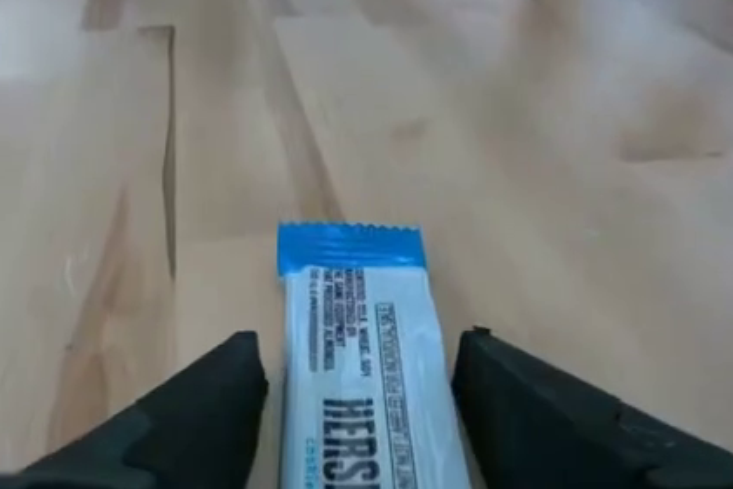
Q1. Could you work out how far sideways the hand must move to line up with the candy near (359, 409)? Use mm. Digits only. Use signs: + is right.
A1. -2

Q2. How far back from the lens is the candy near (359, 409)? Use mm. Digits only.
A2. 93

